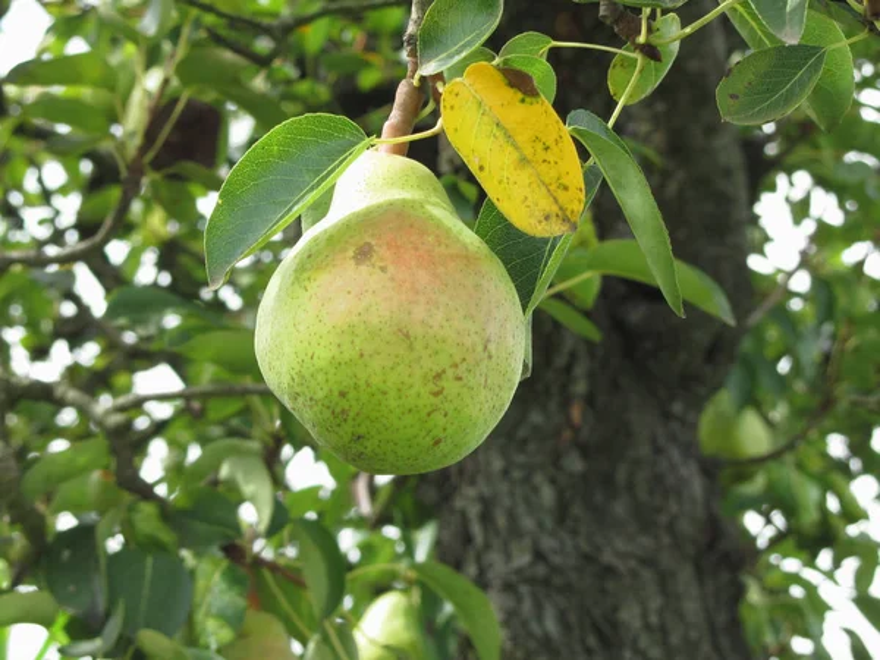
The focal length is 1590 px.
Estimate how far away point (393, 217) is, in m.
0.457
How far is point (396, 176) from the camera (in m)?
0.486
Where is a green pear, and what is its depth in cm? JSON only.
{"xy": [393, 324], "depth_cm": 43.0}
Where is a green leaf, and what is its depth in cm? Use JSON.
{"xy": [631, 200], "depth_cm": 43.6}
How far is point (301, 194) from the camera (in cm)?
44.4
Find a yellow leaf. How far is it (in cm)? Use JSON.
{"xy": [515, 148], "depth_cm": 43.6}
